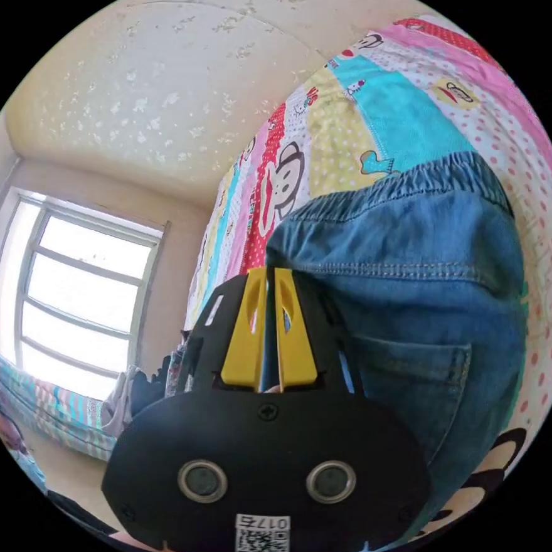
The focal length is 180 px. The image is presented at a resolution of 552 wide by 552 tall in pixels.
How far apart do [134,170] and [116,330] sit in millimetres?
1267

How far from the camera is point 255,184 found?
482 millimetres

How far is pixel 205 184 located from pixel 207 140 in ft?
1.255

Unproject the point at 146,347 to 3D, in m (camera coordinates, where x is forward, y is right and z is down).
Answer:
(1.015, -0.949, 0.528)

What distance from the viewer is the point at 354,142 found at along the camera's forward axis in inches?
8.05

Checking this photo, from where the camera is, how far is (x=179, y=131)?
0.659 m

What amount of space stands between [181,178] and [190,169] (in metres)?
0.138

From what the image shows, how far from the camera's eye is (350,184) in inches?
7.90

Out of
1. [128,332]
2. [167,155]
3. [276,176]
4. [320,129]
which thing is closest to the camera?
[320,129]

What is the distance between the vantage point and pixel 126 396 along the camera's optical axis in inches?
14.86

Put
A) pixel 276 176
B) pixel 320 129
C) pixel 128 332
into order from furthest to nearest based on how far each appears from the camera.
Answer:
pixel 128 332 > pixel 276 176 > pixel 320 129

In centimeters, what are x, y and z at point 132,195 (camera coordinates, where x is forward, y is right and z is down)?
(105.0, -116.3, -66.8)

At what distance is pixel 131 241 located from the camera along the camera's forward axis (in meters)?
1.220

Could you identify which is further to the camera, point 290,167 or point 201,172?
point 201,172

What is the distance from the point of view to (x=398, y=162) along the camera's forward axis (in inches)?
5.88

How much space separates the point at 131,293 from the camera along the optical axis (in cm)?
116.8

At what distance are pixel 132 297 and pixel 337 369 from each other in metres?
1.658

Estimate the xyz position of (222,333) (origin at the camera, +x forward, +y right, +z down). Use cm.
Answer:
(7.3, -2.3, 2.5)

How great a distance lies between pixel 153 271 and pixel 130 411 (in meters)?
1.009

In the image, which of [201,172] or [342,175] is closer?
[342,175]

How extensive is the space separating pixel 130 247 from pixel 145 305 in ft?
2.040

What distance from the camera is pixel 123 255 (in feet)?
3.894

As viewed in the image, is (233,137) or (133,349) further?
(133,349)
